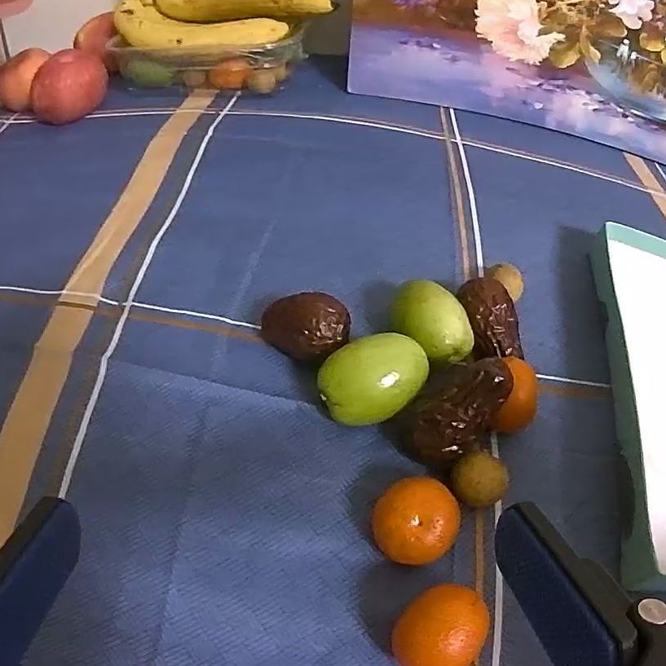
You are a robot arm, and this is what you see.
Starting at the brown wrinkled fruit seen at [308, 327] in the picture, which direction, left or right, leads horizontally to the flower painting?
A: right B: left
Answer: A
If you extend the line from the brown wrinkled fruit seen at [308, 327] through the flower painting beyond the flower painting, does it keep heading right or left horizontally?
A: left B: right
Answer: B
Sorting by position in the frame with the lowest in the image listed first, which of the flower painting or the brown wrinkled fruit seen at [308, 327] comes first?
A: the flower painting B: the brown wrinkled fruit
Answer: B
